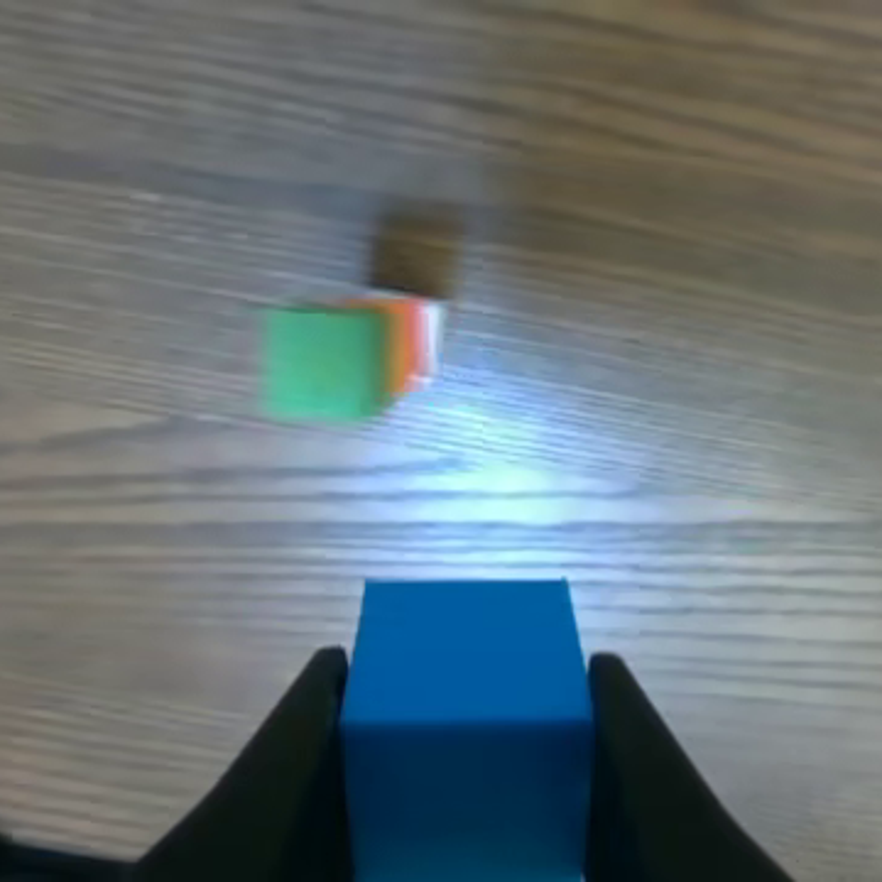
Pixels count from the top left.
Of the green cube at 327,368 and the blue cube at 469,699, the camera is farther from the green cube.
